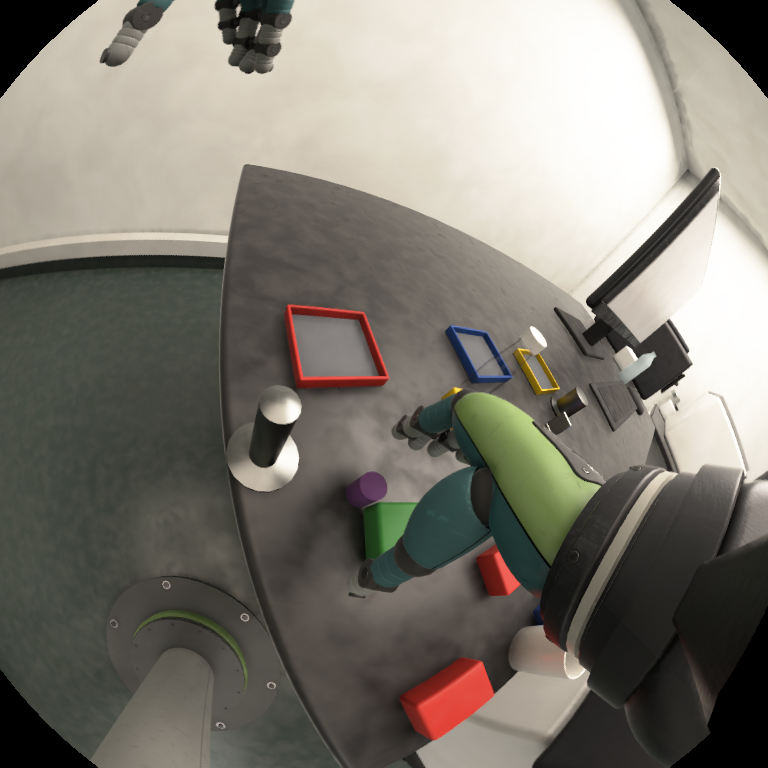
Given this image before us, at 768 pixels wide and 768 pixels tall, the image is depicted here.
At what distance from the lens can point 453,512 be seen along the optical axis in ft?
0.292

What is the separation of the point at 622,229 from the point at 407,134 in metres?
2.572

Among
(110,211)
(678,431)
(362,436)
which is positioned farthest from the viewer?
(678,431)

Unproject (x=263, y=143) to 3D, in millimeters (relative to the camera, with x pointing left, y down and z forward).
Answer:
(528, -1053, 873)

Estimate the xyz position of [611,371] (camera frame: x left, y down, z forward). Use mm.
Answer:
(-1084, -60, 1076)

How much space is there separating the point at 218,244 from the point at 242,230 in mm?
1083

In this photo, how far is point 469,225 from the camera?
5.459ft

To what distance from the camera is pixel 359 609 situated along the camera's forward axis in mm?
177

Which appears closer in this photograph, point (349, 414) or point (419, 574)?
point (419, 574)

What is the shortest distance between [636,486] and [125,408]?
3.905ft

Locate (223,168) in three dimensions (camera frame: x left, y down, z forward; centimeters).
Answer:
(72.2, -97.0, 89.8)

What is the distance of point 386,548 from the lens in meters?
0.189

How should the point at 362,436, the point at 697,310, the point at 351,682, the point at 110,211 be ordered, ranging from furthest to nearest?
the point at 697,310
the point at 110,211
the point at 362,436
the point at 351,682

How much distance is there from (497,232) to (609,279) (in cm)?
156.8

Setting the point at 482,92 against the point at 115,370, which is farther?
the point at 482,92

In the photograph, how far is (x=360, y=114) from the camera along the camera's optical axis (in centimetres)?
88.5

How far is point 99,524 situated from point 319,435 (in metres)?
0.938

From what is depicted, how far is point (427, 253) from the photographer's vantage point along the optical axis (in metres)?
0.608

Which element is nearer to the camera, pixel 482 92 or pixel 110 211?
pixel 110 211

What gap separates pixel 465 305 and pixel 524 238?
1.908m

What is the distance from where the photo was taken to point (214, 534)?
27.58 inches

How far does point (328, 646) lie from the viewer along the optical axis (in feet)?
0.487

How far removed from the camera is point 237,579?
656 mm
